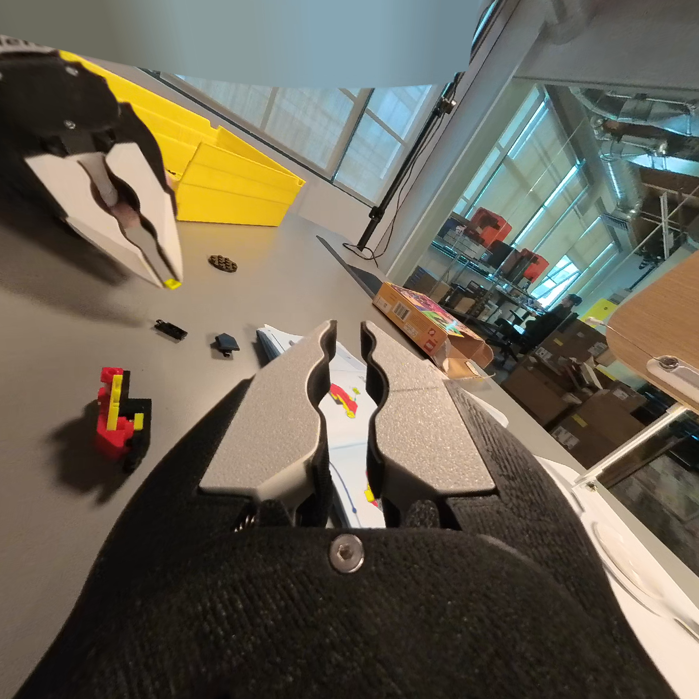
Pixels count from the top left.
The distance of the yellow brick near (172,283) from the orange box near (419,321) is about 34.2 centimeters.
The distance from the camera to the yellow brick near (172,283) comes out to 21.7 centimeters.
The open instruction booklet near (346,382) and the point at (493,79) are 388.6 centimeters apart.
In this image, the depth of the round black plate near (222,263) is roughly 34.6 centimeters.
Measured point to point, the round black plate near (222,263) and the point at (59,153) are 15.9 centimeters apart.
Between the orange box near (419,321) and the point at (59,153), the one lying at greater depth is the orange box near (419,321).
